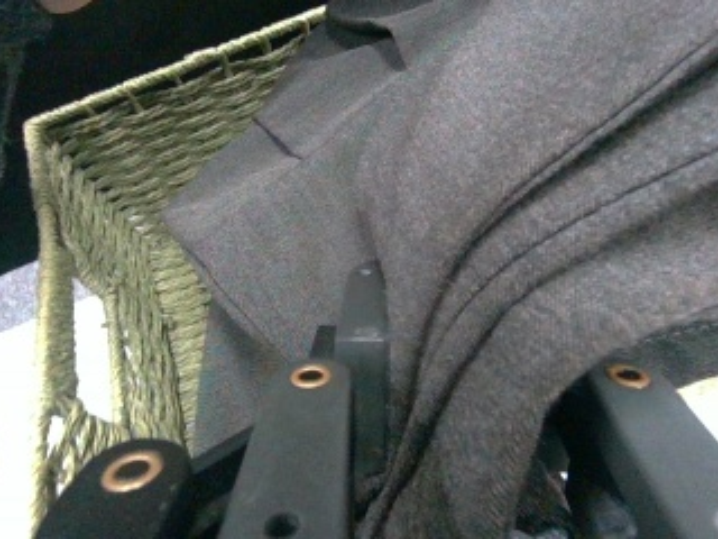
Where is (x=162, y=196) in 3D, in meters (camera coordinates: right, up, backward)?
(-0.131, 0.049, -0.338)

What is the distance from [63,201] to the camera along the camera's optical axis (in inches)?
10.62

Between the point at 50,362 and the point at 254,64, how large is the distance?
196 mm

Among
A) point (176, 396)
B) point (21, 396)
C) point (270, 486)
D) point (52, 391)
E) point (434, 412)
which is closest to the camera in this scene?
point (270, 486)

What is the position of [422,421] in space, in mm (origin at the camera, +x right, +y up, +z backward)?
(10, -23, -75)

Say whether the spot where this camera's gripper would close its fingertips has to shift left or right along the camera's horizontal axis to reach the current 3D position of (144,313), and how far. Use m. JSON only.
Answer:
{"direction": "left", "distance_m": 0.139}

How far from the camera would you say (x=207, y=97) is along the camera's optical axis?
30.2cm

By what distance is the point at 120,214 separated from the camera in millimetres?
331

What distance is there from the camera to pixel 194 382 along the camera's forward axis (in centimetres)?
29.1

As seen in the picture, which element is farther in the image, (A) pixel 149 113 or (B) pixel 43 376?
(A) pixel 149 113

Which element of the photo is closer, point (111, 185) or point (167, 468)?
point (167, 468)

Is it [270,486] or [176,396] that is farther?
[176,396]

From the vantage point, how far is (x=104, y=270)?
0.27 meters

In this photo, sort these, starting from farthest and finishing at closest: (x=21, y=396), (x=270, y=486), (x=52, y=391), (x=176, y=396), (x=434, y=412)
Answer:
(x=21, y=396)
(x=176, y=396)
(x=52, y=391)
(x=434, y=412)
(x=270, y=486)

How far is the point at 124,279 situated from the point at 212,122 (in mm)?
110

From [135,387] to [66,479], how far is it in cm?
7.1

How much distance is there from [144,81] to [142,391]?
0.17 metres

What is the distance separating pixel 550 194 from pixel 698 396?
0.767 ft

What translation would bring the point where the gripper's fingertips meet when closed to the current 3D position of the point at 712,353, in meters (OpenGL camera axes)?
(0.083, -0.017, -0.019)

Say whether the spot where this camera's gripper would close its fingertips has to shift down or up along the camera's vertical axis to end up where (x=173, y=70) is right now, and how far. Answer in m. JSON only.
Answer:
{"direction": "up", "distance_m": 0.119}

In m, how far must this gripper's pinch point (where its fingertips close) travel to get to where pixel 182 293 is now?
0.26

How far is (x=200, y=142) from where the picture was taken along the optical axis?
32.1cm

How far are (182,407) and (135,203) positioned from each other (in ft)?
0.46

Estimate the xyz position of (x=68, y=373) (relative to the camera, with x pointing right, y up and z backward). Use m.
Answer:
(-0.113, -0.041, -0.198)

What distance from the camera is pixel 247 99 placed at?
310 mm

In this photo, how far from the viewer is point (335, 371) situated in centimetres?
7.2

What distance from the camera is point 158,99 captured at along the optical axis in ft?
0.96
